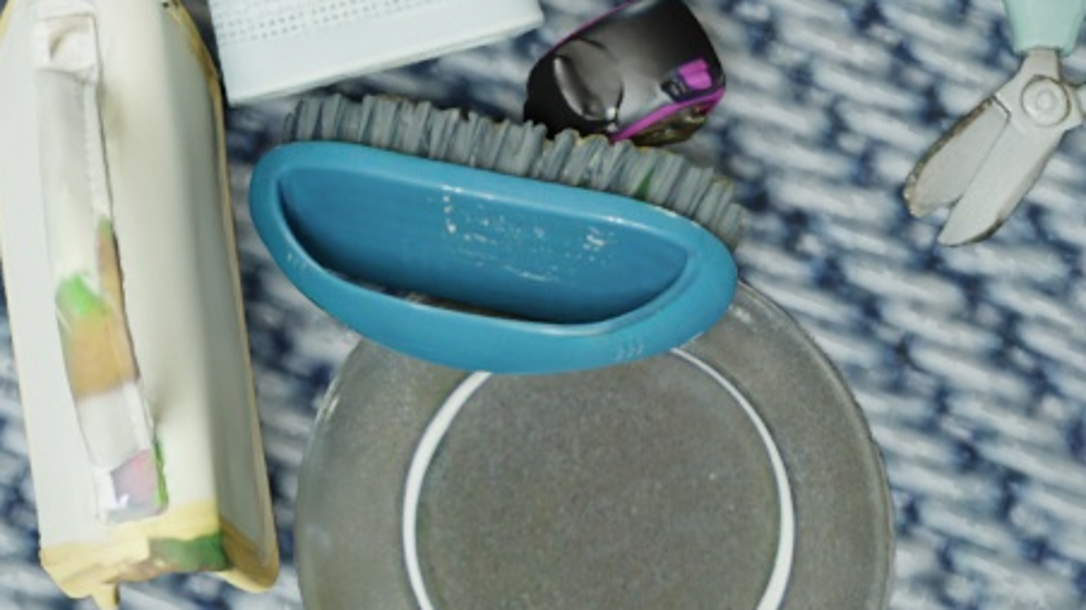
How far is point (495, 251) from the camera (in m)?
0.598
